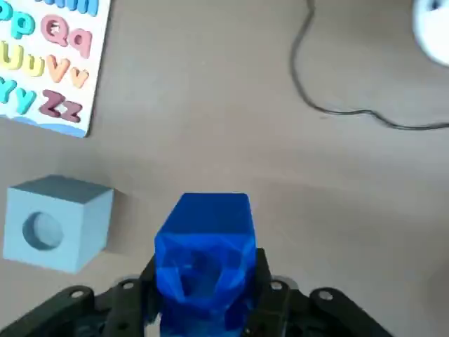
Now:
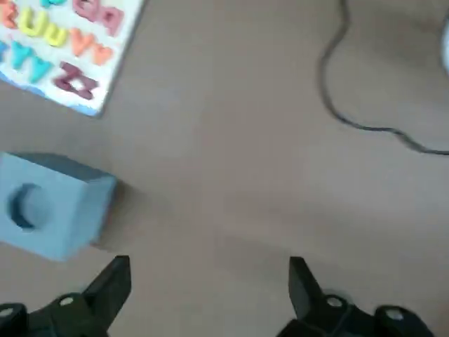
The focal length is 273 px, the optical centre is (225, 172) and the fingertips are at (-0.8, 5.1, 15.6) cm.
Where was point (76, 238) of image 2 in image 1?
[86, 250]
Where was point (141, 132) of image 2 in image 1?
[128, 144]
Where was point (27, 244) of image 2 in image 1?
[46, 262]
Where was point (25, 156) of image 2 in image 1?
[28, 187]
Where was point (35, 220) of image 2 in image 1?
[49, 240]
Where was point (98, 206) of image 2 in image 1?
[103, 217]
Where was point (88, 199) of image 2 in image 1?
[90, 216]
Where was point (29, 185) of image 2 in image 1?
[37, 213]
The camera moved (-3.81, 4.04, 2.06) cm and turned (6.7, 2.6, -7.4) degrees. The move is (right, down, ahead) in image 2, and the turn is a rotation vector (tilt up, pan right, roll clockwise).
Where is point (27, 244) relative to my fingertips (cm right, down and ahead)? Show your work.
Match in image 1: (46, 262)
Lens distortion: small
With the camera's turn undone = (46, 262) rotated by (-6.7, -2.6, 7.4) degrees = (6, 276)
Shift in y = 276 - 244 = 32 px
Pixels from centre = 276 - 172 = 104 px
Depth = (focal length · move down - pixels from centre · move ahead) / shift = (273 · 4.04 - 104 · 2.06) / 32 = (1102.92 - 214.24) / 32 = 888.68 / 32 = 27.8 cm
Right of the camera ≈ -20.4 cm
Down from the camera ≈ 7.4 cm
From the fingertips = (right, down, depth) - fingertips = (-20.4, 7.4, 27.8) - (-0.8, 5.1, 15.6) = (-19.6, 2.3, 12.2) cm
Between the fingers? no
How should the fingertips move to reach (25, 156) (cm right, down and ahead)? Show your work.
Match in image 1: (28, 187)
Lens distortion: small
With the camera's turn undone = (28, 187) rotated by (-6.7, -2.6, 7.4) degrees = (4, 193)
Shift in y = 193 - 156 = 37 px
Pixels from centre = 193 - 172 = 21 px
Depth = (focal length · move down - pixels from centre · move ahead) / shift = (273 · 4.04 - 21 · 2.06) / 37 = (1102.92 - 43.26) / 37 = 1059.66 / 37 = 28.6 cm
Right of the camera ≈ -21.2 cm
Down from the camera ≈ -1.7 cm
From the fingertips = (right, down, depth) - fingertips = (-21.2, -1.7, 28.6) - (-0.8, 5.1, 15.6) = (-20.4, -6.8, 13.0) cm
Between the fingers? no
